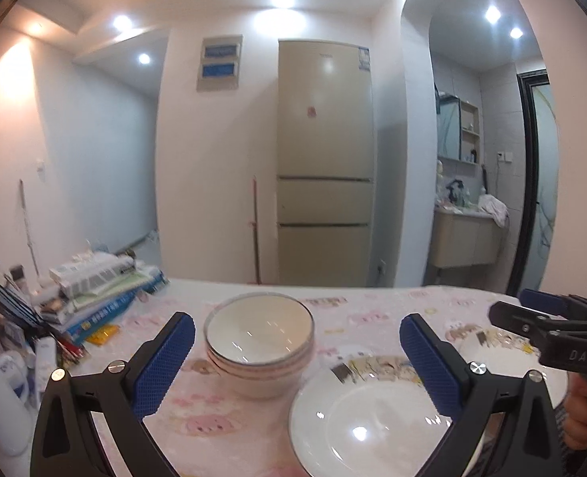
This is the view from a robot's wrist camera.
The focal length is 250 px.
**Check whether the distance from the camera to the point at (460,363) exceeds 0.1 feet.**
Yes.

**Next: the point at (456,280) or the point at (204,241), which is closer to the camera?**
The point at (204,241).

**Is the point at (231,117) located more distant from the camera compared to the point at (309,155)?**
Yes.

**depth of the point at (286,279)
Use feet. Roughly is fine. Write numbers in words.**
Four feet.

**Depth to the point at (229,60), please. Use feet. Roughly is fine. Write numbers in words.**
Five feet.

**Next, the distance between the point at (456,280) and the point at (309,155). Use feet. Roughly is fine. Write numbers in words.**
Six feet.

